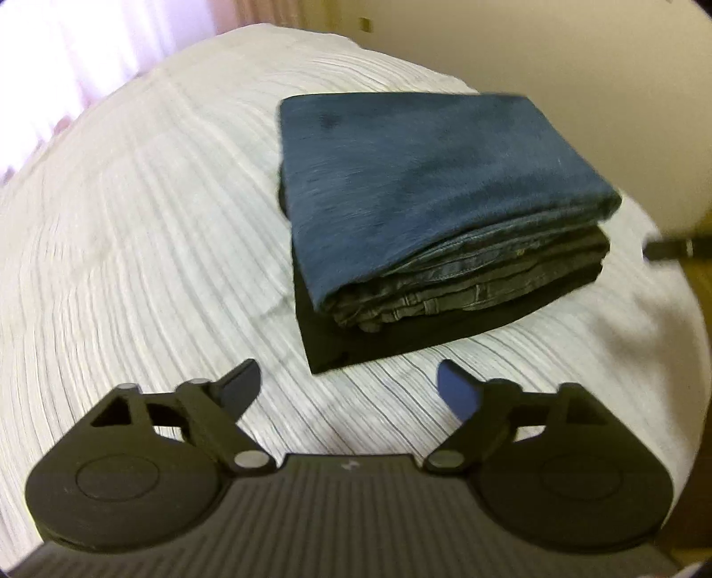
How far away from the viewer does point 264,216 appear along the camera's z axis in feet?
1.318

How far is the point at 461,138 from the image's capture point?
0.300 m

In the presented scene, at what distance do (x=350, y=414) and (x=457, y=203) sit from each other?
20.6 centimetres

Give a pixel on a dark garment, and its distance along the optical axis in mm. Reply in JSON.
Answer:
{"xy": [401, 334], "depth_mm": 305}

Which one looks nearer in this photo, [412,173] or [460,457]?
[460,457]

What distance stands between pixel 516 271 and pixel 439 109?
0.668ft

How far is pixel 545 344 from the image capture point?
11.59 inches

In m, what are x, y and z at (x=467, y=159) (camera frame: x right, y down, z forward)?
(0.103, -0.130, 0.284)

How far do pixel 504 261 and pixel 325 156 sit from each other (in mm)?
200

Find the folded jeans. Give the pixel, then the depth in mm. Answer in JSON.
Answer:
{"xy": [427, 186], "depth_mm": 272}

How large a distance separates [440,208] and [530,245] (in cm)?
9.5

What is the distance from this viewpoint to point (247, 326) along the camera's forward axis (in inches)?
12.85

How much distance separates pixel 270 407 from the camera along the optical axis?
0.289 metres

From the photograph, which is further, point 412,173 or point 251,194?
point 251,194

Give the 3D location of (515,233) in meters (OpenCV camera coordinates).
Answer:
(0.132, -0.053, 0.252)

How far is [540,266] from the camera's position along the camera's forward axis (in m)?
0.296

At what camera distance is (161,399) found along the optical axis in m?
0.082

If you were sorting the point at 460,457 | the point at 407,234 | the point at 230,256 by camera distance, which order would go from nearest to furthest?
the point at 460,457 < the point at 407,234 < the point at 230,256

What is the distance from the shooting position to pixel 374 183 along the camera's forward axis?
0.281 metres
